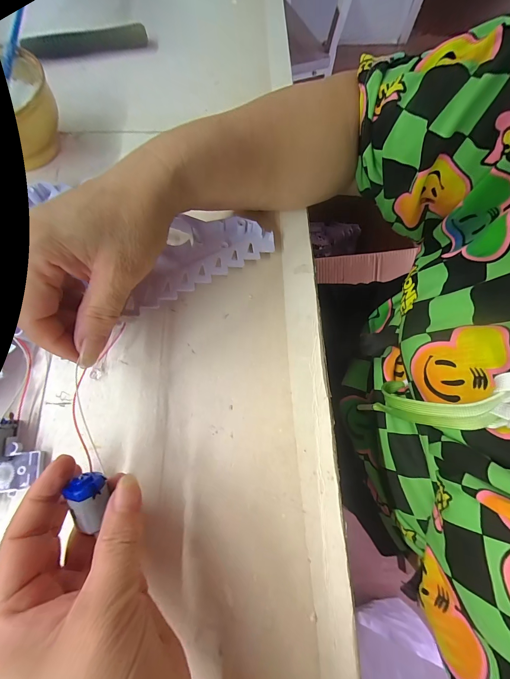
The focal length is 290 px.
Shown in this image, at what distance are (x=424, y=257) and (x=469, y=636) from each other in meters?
0.285

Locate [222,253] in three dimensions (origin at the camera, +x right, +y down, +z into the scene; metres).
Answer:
(-0.027, -0.070, 0.235)

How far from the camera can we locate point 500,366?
7.11 inches

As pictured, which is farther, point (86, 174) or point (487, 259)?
point (86, 174)

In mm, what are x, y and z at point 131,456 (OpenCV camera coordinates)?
(-84, 79, 197)

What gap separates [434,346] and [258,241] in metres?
0.157

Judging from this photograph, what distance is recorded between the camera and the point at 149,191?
0.528 ft

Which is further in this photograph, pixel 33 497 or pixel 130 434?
pixel 130 434

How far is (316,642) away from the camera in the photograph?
16.6cm

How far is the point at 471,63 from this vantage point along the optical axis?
170mm

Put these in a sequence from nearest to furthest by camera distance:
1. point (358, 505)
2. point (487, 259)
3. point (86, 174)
point (487, 259) < point (86, 174) < point (358, 505)

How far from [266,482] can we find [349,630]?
0.091 m

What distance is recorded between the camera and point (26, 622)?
0.116 m

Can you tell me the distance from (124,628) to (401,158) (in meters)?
0.318

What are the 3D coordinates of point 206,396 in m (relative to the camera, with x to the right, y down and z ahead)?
(-0.035, 0.041, 0.211)

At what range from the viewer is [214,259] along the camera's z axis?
233 millimetres

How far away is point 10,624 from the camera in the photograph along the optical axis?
0.375 ft

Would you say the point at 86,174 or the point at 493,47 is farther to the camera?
the point at 86,174

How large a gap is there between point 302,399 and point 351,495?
0.699 ft

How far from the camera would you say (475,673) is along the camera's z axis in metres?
0.174

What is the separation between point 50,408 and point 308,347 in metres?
0.193

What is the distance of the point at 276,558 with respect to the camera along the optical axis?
17.9cm

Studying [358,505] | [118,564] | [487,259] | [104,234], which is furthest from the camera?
[358,505]
